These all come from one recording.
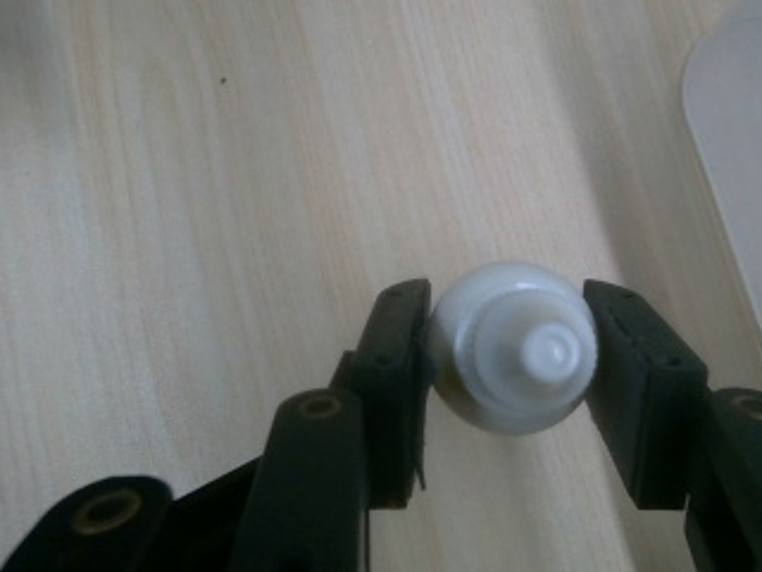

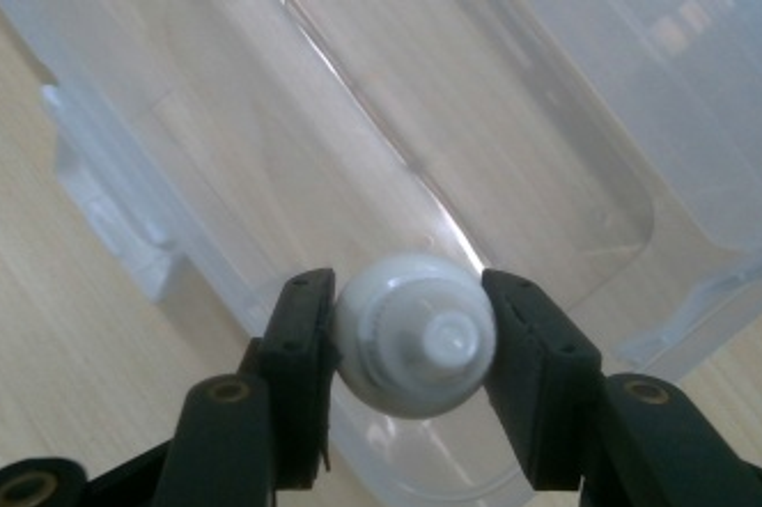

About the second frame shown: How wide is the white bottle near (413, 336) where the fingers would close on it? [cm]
2.7 cm
